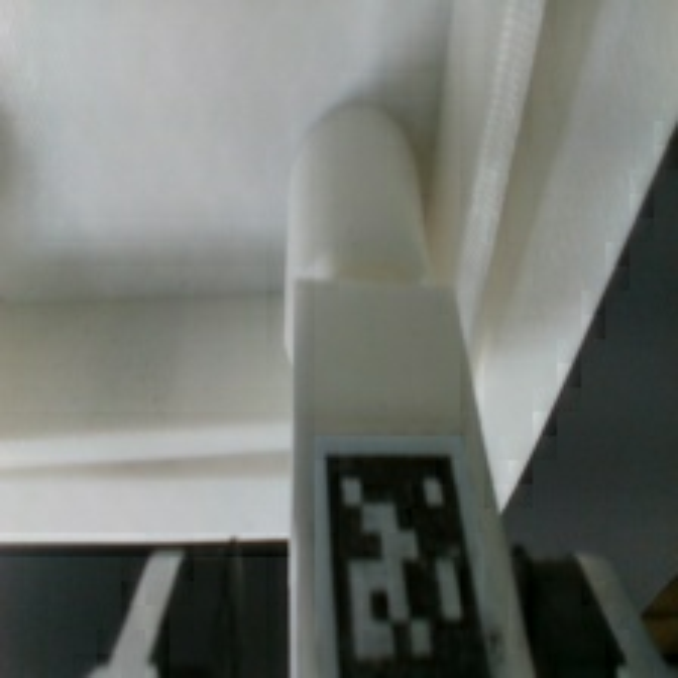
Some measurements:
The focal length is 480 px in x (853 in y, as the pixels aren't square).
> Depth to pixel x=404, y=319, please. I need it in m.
0.082 meters
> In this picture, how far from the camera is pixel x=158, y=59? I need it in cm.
10.4 centimeters
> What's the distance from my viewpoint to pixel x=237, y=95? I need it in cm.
11.0 centimeters
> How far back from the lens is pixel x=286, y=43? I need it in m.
0.105 meters
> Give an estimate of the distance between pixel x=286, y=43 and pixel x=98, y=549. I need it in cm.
15.5 centimeters
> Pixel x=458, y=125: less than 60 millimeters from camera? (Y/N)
N
